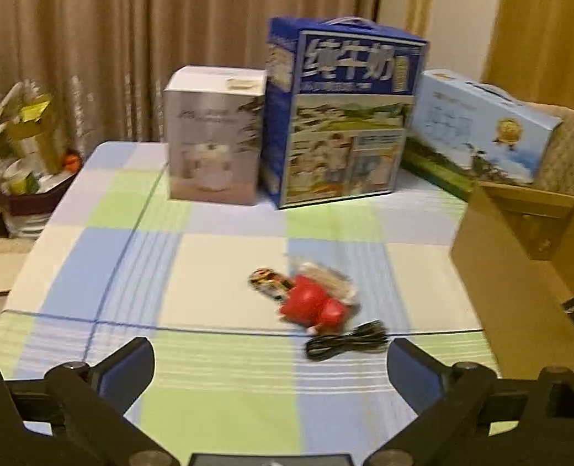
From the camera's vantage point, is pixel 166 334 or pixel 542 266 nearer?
pixel 166 334

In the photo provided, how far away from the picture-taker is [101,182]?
0.644 metres

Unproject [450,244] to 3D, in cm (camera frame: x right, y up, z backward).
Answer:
(25.8, -1.6, -61.8)

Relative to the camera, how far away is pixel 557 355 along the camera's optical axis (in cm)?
31.9

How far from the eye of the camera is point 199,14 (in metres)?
1.361

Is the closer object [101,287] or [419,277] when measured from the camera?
[101,287]

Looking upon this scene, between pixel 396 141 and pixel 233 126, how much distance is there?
10.73 inches

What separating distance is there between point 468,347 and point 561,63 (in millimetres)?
709

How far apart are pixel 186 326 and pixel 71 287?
15.9cm

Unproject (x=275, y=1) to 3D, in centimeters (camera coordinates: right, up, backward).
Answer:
(-3.5, 85.8, -135.4)

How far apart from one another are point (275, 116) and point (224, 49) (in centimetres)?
106.1

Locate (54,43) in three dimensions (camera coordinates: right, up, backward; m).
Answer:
(-0.923, 0.771, -1.341)

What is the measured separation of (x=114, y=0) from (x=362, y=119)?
49.11 inches

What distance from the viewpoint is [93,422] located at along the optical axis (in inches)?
2.64

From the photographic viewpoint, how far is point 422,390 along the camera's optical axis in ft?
0.372

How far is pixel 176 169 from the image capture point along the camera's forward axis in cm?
59.4

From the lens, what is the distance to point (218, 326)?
0.442 meters

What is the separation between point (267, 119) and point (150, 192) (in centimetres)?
21.9

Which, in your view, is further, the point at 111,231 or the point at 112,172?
the point at 112,172

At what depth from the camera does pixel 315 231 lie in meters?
0.602

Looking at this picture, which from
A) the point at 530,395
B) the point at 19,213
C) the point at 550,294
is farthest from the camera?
the point at 19,213

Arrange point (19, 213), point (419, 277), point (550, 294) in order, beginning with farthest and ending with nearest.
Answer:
point (19, 213), point (419, 277), point (550, 294)

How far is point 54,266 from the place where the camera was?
0.474 m
